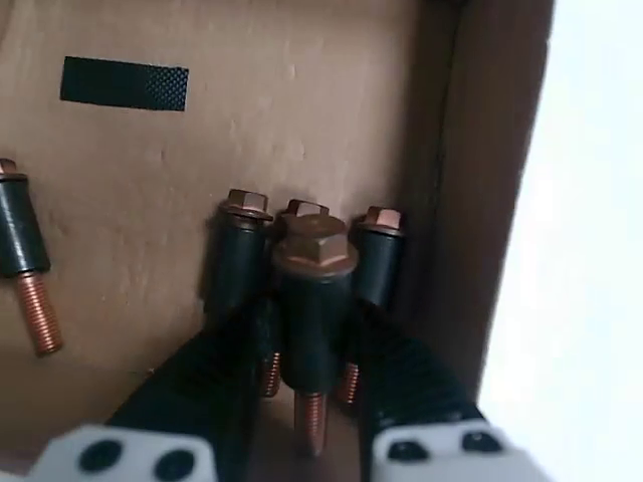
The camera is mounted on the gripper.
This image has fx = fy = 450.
Measured in 3D, the distance from point (455, 435) to point (268, 19) is 17.2 cm.
Comparing point (397, 300) with point (455, 435), the nearer to the camera is point (455, 435).
The range from the camera to point (239, 128) is 18.5 cm.
From the viewpoint of this photo, point (251, 219) is 17.0 cm away.
The range from the camera to point (268, 19) is 18.8 cm.
Point (239, 128) and point (397, 300) sit about 9.5 cm from each other.
The real-world distance between point (391, 436) and point (251, 219) is approximately 10.8 cm.
Ranking point (186, 119) and point (391, 436) by depth, the farther comes out as point (186, 119).
